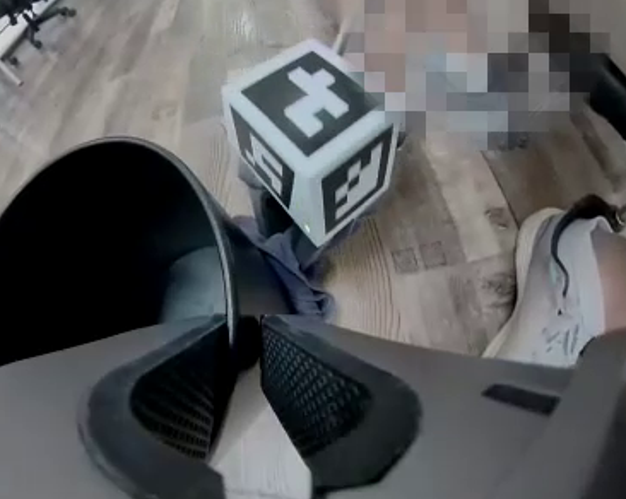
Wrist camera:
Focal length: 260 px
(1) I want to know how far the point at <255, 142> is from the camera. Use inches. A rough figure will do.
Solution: about 5 in
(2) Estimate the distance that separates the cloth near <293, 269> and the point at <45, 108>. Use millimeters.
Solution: about 1083 mm
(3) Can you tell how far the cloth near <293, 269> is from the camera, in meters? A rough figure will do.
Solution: about 0.25 m
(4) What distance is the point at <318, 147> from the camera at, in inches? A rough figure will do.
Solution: about 4 in
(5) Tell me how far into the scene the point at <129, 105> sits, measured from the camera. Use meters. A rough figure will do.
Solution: about 0.46 m
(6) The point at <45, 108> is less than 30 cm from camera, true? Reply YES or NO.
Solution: NO
